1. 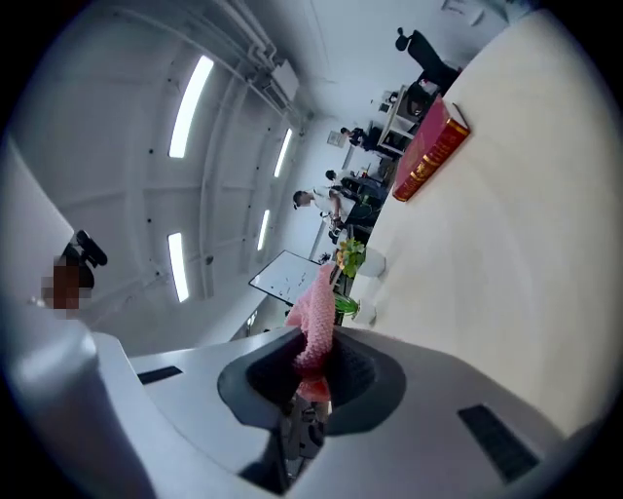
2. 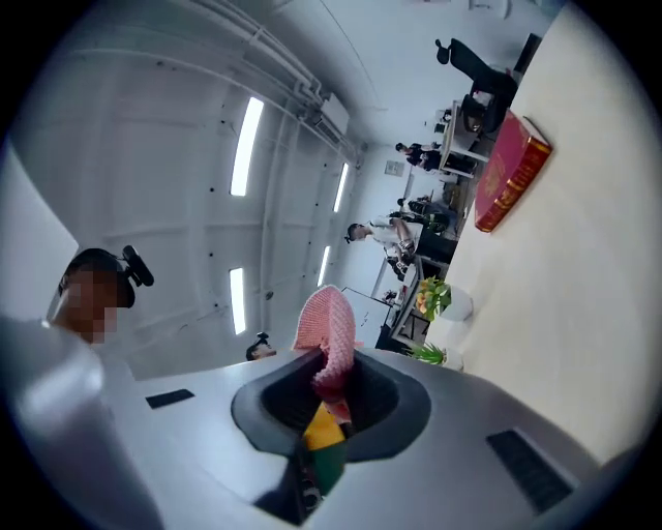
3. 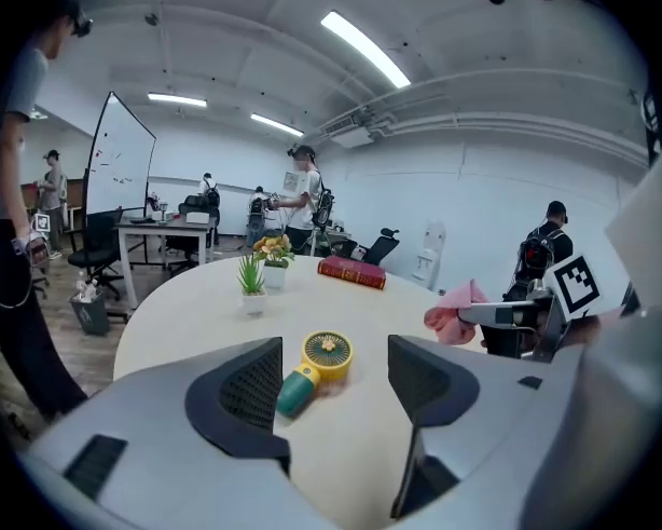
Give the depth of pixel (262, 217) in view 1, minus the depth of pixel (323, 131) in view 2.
1.65m
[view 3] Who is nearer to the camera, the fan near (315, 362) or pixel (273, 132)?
the fan near (315, 362)
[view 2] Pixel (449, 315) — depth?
approx. 0.34m
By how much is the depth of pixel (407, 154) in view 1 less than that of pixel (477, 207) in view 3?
1.49m
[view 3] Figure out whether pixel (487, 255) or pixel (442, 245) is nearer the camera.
pixel (487, 255)
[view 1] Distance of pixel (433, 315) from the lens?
approx. 0.16m
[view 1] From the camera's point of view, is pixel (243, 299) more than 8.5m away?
no
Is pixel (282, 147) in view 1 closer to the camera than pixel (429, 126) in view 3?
no
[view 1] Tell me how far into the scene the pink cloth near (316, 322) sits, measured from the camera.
approx. 0.08m
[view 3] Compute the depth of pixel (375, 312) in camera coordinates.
approx. 0.44m
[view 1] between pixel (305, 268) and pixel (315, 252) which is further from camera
pixel (315, 252)
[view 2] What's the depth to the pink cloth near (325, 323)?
approx. 0.10m
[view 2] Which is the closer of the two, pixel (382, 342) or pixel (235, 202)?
pixel (382, 342)
